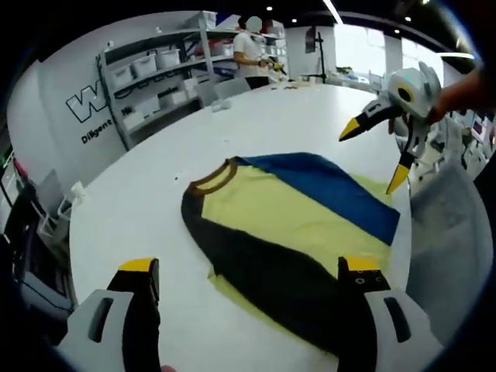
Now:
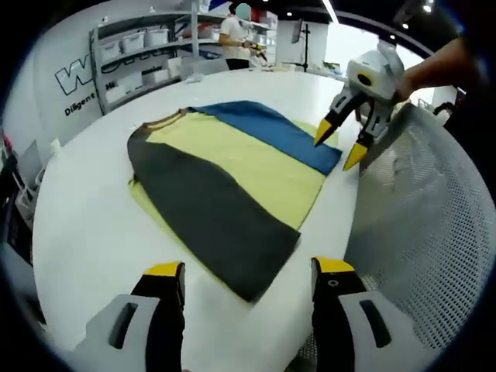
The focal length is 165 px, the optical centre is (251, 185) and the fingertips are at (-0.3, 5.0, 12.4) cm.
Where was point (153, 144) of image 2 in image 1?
[226, 230]
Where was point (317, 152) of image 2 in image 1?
[382, 219]
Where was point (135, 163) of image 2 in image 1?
[208, 253]
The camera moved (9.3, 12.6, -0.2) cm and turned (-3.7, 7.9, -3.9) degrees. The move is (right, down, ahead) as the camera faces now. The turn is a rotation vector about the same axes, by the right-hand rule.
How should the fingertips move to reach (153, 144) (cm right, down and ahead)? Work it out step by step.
Match in image 1: (226, 230)
Lens distortion: too large to triangulate
Estimated depth ≈ 26.4 cm
Right of the camera ≈ -18.5 cm
Down from the camera ≈ -7.7 cm
Offset = (right, down, depth) - fingertips = (-18.5, -7.7, 26.4) - (-0.3, 5.0, 12.4) = (-18.2, -12.7, 14.0) cm
Would closing now pinch that exact spot? no
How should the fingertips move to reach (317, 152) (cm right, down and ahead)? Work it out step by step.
Match in image 1: (382, 219)
Lens distortion: too large to triangulate
Estimated depth ≈ 27.8 cm
Right of the camera ≈ 12.0 cm
Down from the camera ≈ -6.0 cm
Offset = (right, down, depth) - fingertips = (12.0, -6.0, 27.8) - (-0.3, 5.0, 12.4) = (12.3, -11.0, 15.4) cm
Would closing now pinch that exact spot? no
